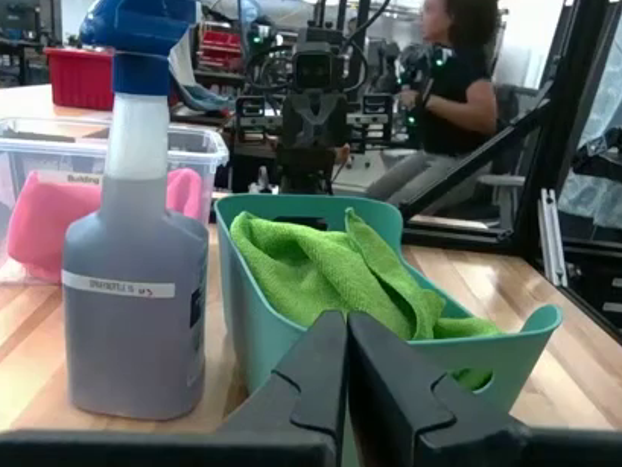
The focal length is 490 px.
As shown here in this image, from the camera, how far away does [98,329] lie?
0.310 metres

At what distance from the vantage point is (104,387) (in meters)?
0.325

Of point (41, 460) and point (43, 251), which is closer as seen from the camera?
point (41, 460)

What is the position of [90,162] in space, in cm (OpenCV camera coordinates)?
(-20.7, -6.7, 46.0)

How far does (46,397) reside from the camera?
34.4 centimetres

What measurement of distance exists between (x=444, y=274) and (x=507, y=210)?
0.689ft

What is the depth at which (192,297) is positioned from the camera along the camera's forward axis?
0.321 metres

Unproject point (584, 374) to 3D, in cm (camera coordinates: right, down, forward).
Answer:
(25.9, 13.4, 46.2)

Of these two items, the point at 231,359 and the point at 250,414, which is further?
the point at 231,359

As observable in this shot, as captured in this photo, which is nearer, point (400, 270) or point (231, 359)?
point (400, 270)

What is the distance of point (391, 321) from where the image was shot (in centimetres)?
31.8

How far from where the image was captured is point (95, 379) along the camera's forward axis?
0.324 m

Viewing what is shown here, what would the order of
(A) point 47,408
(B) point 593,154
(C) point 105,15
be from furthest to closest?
1. (B) point 593,154
2. (A) point 47,408
3. (C) point 105,15

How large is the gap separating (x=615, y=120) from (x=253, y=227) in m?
3.004

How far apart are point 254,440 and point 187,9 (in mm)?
330

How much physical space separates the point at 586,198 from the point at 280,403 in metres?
3.714

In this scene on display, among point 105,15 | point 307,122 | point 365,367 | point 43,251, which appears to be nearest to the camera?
point 365,367

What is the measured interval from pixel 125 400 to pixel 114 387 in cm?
1.2

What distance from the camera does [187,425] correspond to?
0.339m

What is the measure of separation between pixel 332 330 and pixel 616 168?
89.4cm

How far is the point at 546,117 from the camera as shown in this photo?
2.366 ft

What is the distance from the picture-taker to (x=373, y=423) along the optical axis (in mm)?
79

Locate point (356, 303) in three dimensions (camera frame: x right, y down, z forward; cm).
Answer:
(3.0, 4.6, 32.1)
